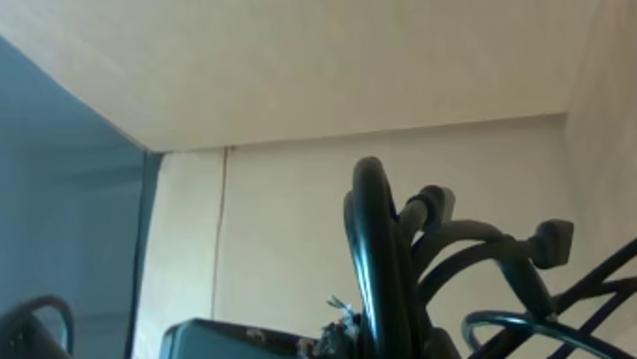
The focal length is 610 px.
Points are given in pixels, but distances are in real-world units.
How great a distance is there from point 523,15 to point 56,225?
390.3 cm

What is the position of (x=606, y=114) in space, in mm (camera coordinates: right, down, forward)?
(390, -86, 772)

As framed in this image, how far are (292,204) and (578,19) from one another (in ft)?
2.191

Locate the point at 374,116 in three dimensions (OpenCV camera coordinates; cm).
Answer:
(10.2, -11.2, 107.0)

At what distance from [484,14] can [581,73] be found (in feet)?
0.730

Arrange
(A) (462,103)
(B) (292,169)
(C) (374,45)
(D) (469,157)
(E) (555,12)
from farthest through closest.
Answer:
(B) (292,169) > (D) (469,157) > (A) (462,103) > (C) (374,45) > (E) (555,12)

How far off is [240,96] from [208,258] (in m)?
0.392

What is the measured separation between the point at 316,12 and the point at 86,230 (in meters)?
4.038

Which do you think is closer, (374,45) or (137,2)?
(137,2)

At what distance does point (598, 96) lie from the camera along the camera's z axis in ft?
2.595

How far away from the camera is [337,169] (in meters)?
1.227

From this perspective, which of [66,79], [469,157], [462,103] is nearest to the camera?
[66,79]

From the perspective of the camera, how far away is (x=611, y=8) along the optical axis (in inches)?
26.33

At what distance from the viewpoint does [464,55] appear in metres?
0.860

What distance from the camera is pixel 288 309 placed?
1.170 m

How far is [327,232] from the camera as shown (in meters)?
1.191

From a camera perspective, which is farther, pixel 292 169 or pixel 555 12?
pixel 292 169

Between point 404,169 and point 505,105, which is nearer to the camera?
point 505,105

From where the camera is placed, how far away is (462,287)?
3.424ft

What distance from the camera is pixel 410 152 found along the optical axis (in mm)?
1175

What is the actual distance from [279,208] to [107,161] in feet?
12.027

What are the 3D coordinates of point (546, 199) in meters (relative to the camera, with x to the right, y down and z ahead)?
(0.417, 0.037, 1.066)

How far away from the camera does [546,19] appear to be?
0.767 m
